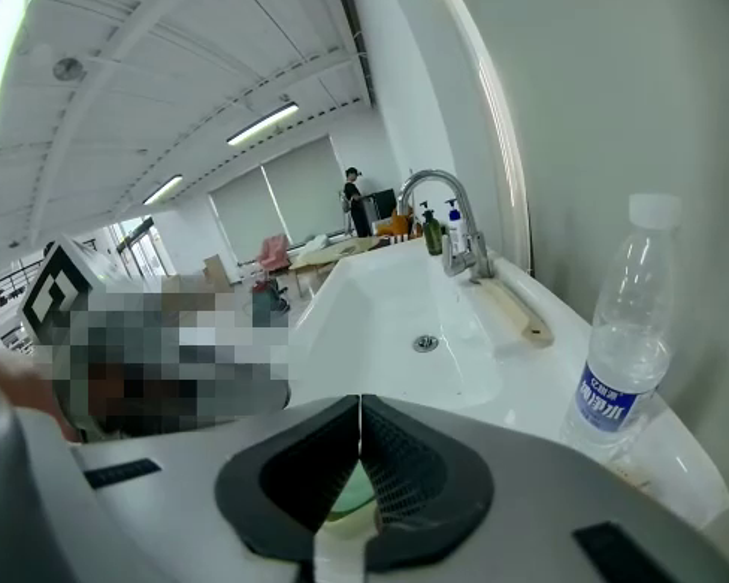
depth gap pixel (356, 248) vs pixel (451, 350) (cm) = 111.1
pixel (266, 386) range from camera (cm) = 12.3
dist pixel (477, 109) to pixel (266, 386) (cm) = 83.7
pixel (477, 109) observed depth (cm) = 53.6
